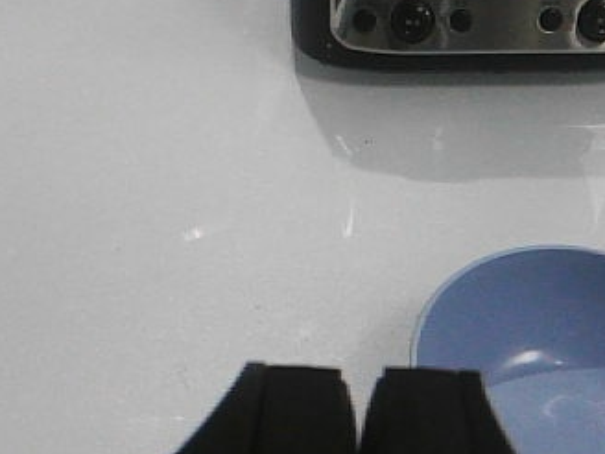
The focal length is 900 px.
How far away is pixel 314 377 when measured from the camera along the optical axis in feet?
0.37

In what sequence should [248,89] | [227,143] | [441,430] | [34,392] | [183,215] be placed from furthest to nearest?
[248,89]
[227,143]
[183,215]
[34,392]
[441,430]

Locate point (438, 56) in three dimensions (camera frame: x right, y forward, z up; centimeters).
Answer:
(8.6, 57.0, 10.9)

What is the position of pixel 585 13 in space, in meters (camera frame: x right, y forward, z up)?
(0.176, 0.554, 0.133)

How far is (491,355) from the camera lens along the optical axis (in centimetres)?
41.8

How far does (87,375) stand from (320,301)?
4.65 inches

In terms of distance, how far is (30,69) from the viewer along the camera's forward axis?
24.46 inches

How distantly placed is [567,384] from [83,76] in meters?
0.38

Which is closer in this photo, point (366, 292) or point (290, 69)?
point (366, 292)

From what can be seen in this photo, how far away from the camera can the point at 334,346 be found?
0.44 m

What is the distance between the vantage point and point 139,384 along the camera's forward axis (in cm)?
43.4

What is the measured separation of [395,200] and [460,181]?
1.64 inches

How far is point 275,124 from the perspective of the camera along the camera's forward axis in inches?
22.43

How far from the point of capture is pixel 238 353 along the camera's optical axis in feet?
1.46

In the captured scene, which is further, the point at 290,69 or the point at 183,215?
the point at 290,69

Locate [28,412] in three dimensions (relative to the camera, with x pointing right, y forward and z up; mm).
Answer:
(-125, 427, -85)

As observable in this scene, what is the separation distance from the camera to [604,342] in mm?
414

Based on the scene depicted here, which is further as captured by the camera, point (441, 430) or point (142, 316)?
point (142, 316)

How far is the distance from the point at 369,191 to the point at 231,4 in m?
0.23

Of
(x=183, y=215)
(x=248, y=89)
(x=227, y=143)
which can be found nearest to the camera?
(x=183, y=215)

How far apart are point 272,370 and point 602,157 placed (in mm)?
464

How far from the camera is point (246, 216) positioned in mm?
512

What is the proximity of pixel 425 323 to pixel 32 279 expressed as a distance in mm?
220
